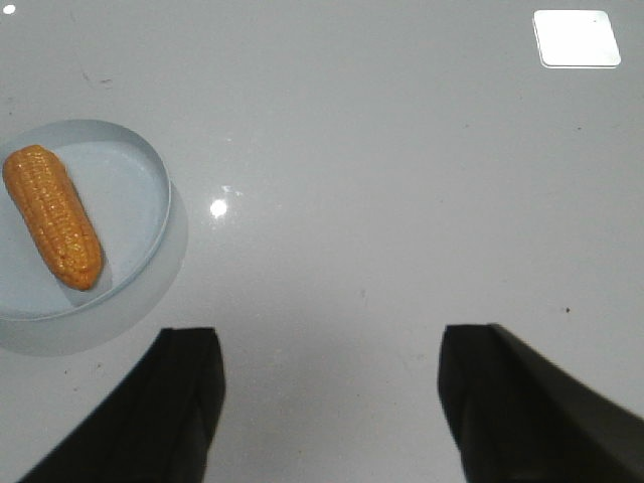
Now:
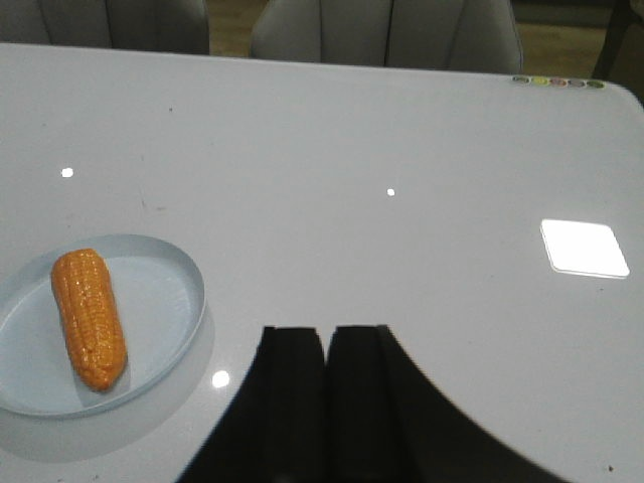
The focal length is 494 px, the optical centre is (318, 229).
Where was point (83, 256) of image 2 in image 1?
[30, 155]
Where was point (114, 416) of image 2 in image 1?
[103, 309]
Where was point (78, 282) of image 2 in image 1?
[33, 185]
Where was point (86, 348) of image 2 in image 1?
[58, 254]
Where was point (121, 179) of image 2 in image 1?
[53, 48]
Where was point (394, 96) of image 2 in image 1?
out of view
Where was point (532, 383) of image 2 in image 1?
[499, 234]
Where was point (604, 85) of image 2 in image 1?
out of view
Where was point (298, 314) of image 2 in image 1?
[268, 189]
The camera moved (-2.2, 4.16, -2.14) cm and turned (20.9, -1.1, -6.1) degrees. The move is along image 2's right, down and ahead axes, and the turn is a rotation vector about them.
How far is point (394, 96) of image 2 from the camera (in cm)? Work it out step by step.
In image 1: out of view, so can't triangulate
Depth by eye ≈ 74.4 cm
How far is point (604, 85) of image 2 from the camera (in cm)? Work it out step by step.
In image 1: out of view, so can't triangulate
Depth by eye ≈ 77.6 cm
